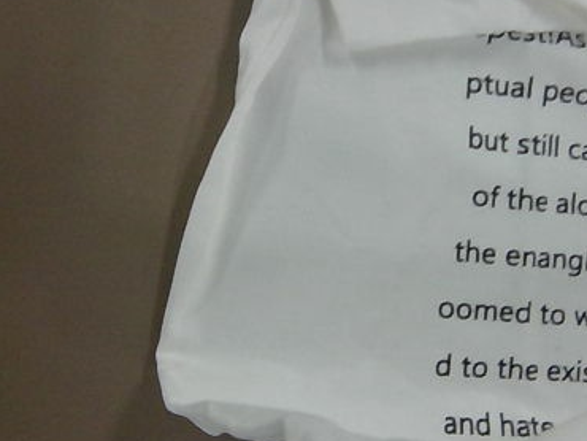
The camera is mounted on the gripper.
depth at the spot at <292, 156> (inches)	10.9
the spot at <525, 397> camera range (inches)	11.7
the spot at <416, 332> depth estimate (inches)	11.4
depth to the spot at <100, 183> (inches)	10.7
